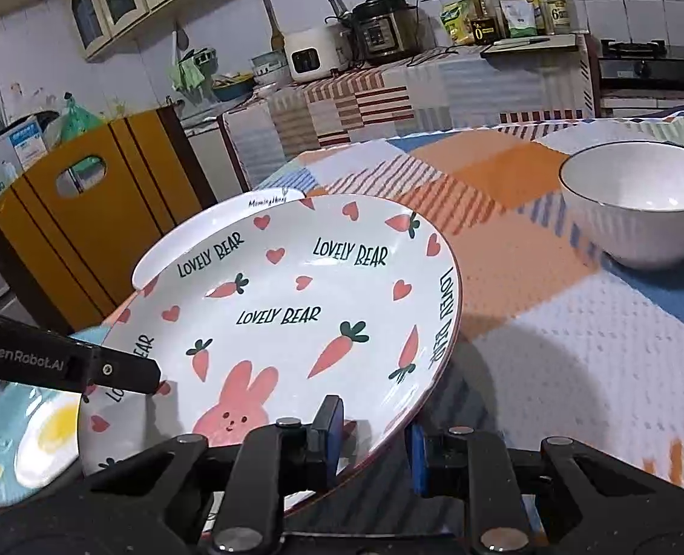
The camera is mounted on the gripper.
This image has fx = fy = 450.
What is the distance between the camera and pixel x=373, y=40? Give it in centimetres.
148.3 cm
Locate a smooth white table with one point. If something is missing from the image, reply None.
None
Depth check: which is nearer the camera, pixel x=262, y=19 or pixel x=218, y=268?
Pixel x=218, y=268
